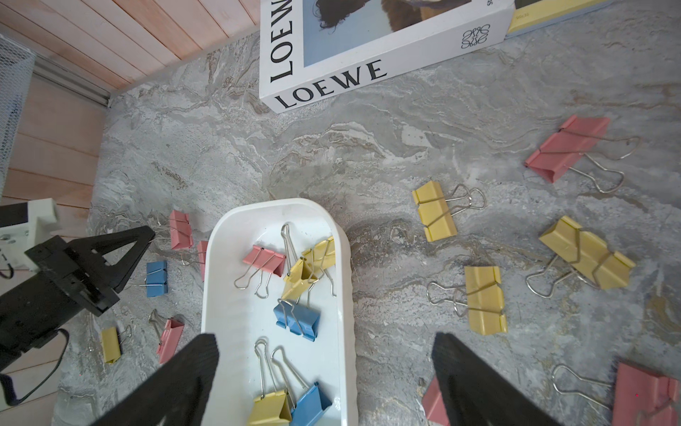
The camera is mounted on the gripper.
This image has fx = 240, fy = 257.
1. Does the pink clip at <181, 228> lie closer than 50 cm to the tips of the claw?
Yes
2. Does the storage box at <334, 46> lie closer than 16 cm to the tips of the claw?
No
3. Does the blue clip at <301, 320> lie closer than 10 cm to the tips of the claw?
No
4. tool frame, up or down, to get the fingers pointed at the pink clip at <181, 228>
Down
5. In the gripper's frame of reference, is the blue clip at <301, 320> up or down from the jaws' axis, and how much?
12.8 cm down
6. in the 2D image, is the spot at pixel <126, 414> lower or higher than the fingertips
Lower
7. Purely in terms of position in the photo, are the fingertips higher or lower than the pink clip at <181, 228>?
Lower
